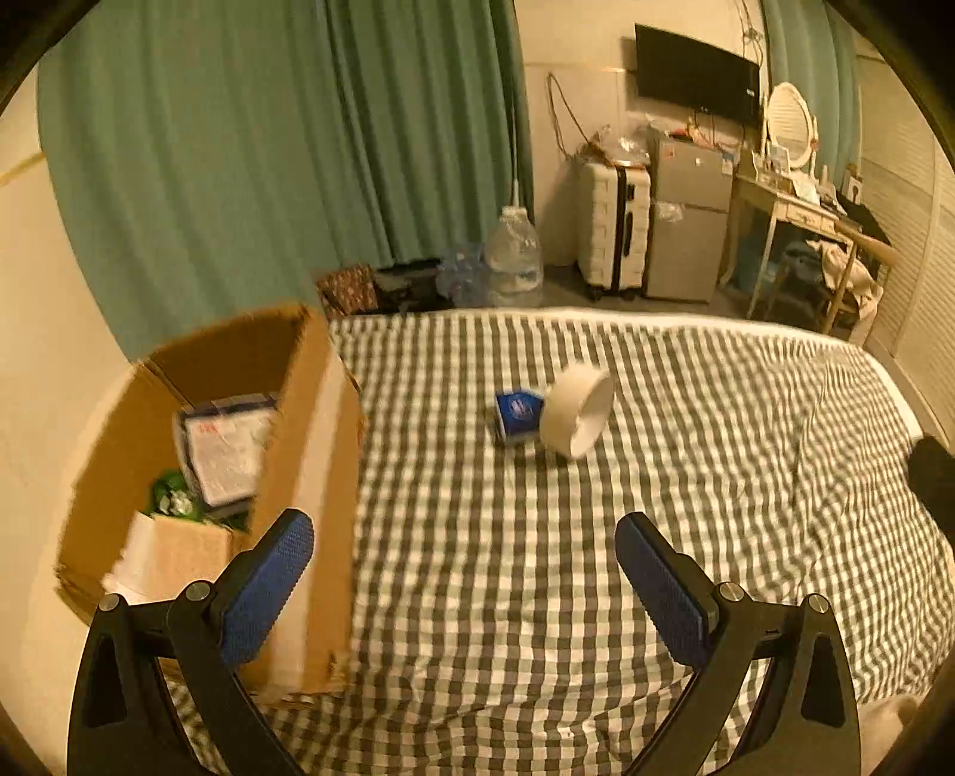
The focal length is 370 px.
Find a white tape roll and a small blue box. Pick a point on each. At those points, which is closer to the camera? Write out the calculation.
White tape roll: at (578, 405), depth: about 27.3 cm
Small blue box: at (518, 407), depth: about 32.0 cm
Depths: 27.3 < 32.0
Closer: white tape roll
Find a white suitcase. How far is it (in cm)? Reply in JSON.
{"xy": [612, 195], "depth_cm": 121.9}
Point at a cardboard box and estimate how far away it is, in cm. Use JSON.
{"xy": [280, 351], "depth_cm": 31.9}
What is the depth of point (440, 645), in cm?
21.1
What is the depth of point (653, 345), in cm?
36.9
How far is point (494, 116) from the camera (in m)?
1.375
